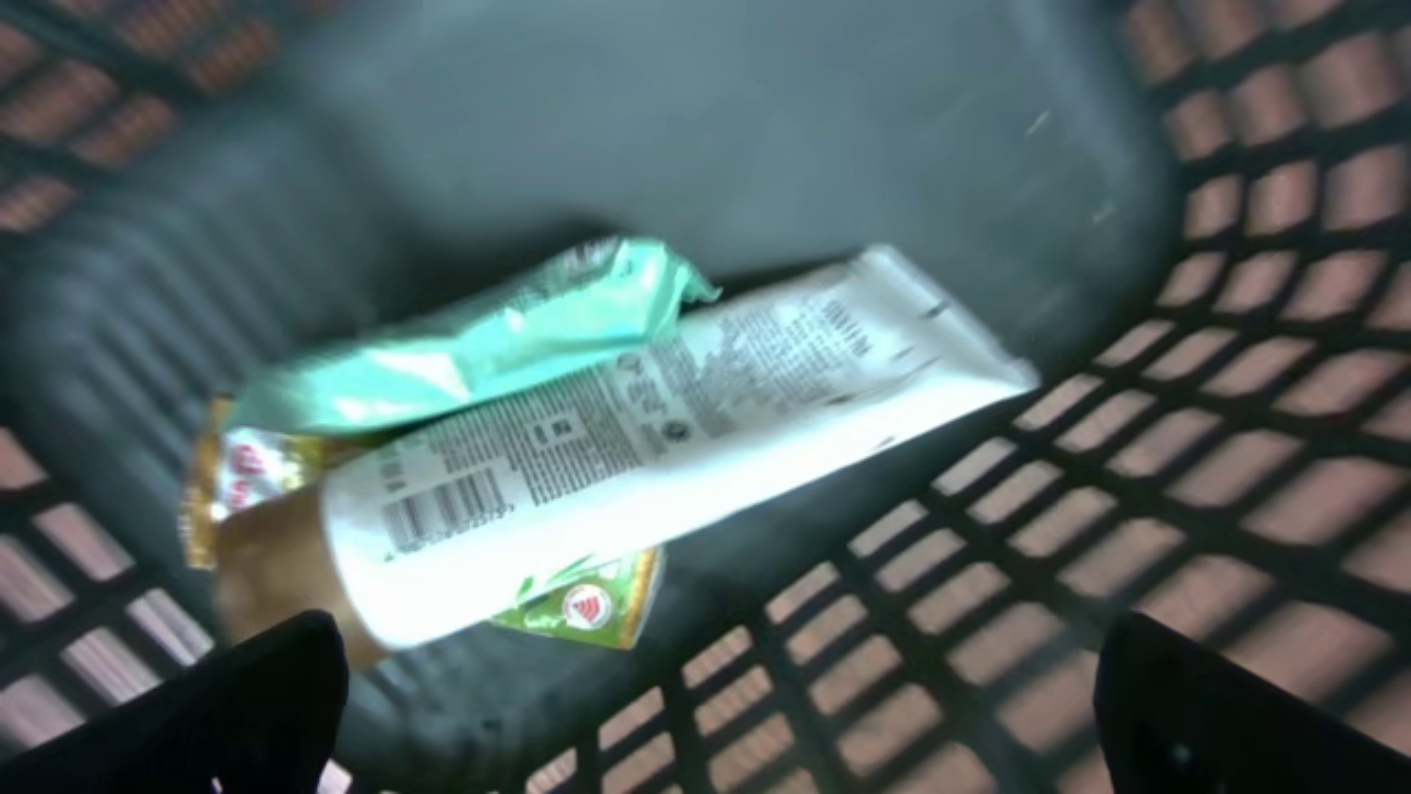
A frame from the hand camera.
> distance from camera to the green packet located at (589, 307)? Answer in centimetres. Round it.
The camera is 18 cm from the green packet located at (589, 307).
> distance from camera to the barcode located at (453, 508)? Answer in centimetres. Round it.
The camera is 17 cm from the barcode located at (453, 508).
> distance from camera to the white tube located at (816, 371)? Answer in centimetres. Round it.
The camera is 20 cm from the white tube located at (816, 371).
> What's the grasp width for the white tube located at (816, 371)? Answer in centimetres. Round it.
5 cm, roughly.
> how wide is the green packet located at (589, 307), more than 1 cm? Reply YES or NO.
YES
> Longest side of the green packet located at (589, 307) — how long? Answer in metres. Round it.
Maybe 0.11 m.
